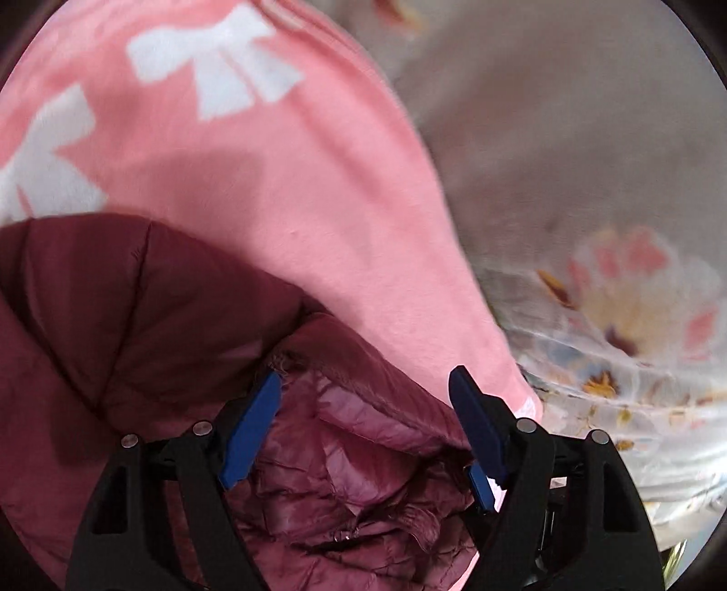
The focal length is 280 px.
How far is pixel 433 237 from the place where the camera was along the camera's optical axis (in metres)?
0.215

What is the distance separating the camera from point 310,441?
0.150 meters

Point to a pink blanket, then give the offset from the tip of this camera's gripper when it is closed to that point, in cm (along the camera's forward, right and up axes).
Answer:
(282, 196), offset (1.5, -4.5, 8.9)

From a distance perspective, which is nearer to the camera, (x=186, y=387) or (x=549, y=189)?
(x=186, y=387)

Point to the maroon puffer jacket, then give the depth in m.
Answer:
(136, 309), 0.086 m

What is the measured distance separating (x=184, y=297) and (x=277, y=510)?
13.2cm

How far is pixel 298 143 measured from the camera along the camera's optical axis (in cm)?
14.7

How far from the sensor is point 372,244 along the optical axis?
185 mm

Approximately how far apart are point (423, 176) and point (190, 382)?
20.7cm

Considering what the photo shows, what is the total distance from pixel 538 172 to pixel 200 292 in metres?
0.211

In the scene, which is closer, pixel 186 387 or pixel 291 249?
pixel 186 387

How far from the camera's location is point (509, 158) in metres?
0.159

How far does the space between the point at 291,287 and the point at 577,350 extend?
31.1 centimetres

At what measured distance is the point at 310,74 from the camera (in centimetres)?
14.0

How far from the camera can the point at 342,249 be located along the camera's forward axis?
0.172m

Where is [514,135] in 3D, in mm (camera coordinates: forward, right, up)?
(143, 100, 104)

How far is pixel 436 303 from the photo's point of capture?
0.722 feet

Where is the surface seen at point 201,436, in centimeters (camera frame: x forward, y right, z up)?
(6.5, -4.8, -4.2)

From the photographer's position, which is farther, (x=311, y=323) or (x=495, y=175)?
(x=495, y=175)
